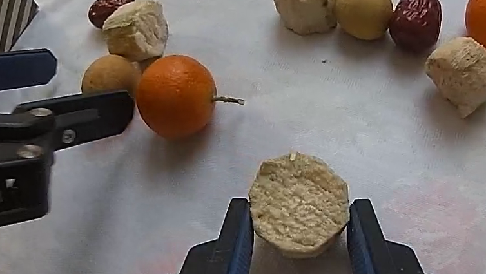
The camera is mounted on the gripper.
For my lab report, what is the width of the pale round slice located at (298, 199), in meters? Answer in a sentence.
The true width of the pale round slice located at (298, 199) is 0.031 meters.
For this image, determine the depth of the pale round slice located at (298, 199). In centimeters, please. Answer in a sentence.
Relative to the camera, the pale round slice located at (298, 199) sits at a depth of 11.6 centimeters.
